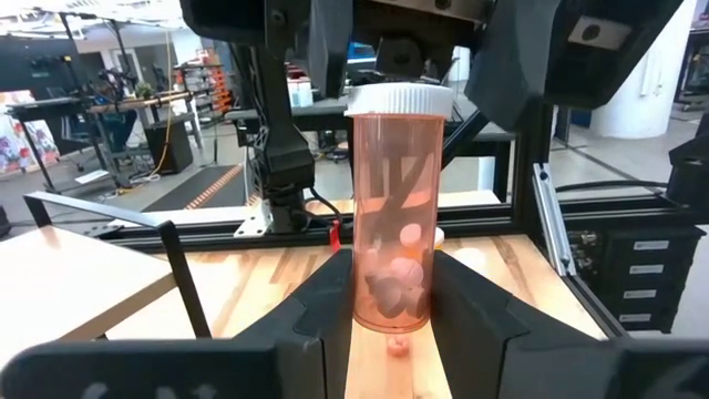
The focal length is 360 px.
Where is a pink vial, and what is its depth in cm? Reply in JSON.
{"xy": [400, 111], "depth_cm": 8.7}
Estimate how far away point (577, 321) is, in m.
0.350
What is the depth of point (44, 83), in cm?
321.4
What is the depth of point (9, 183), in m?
3.835
